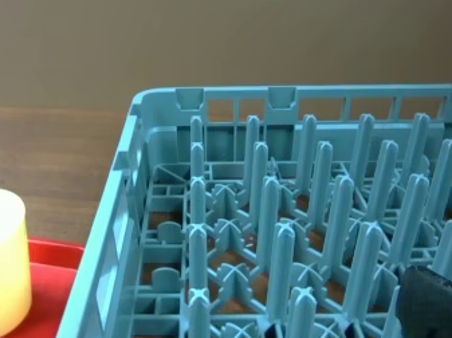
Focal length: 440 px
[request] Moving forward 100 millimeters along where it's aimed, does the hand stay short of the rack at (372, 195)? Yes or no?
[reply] yes
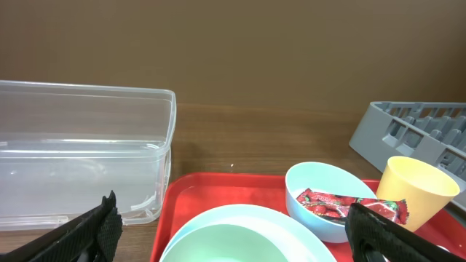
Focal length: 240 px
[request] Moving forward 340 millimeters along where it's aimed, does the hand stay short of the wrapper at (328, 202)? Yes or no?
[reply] no
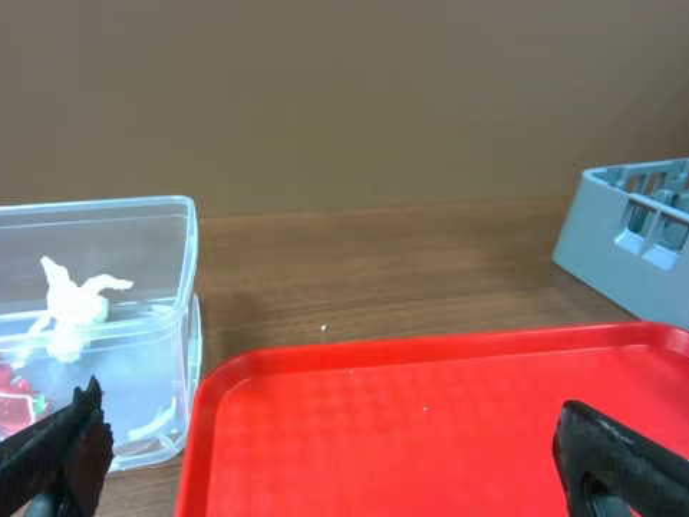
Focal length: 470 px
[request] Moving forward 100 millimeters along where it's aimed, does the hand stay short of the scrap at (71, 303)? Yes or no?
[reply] yes
